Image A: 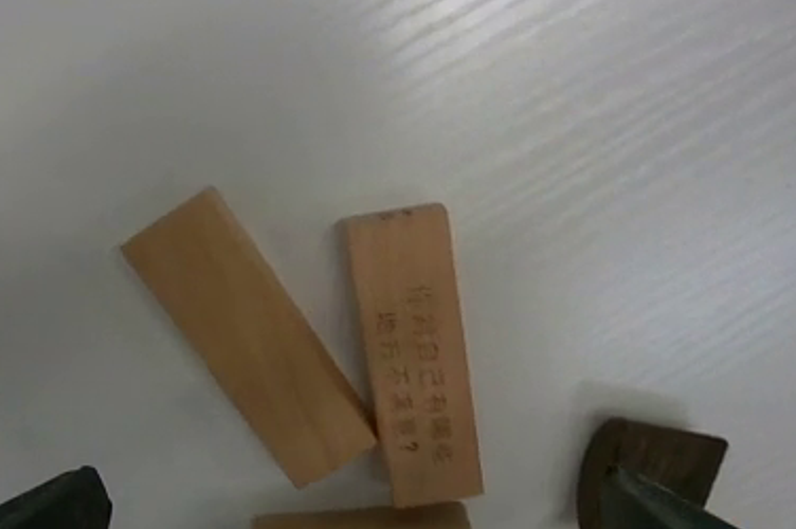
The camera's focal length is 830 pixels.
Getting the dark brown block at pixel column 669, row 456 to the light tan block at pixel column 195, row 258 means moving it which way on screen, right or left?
left
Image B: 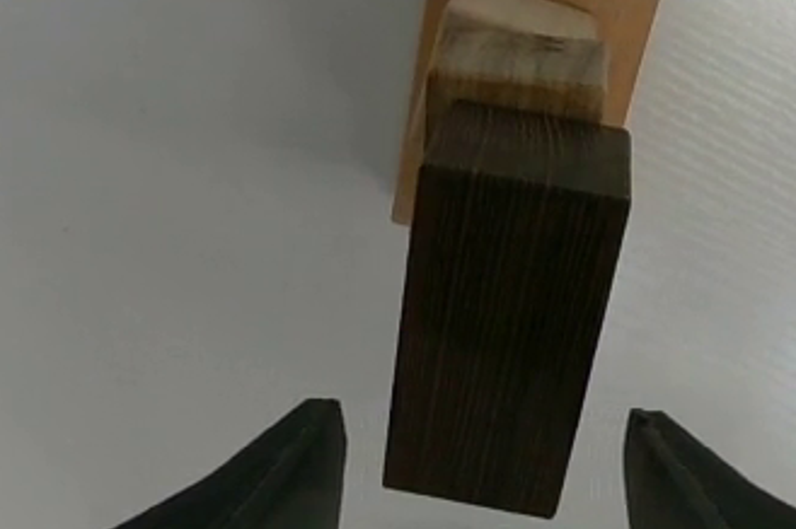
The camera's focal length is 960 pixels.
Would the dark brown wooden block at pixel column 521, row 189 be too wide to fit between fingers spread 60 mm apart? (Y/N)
N
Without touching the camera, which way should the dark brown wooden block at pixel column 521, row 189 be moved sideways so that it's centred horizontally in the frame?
left
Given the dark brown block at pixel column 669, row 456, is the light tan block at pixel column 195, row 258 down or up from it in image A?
up
